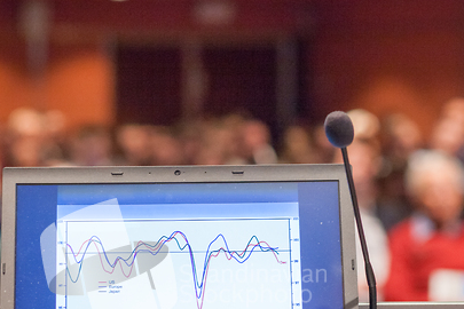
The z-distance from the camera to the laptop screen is 92 cm.
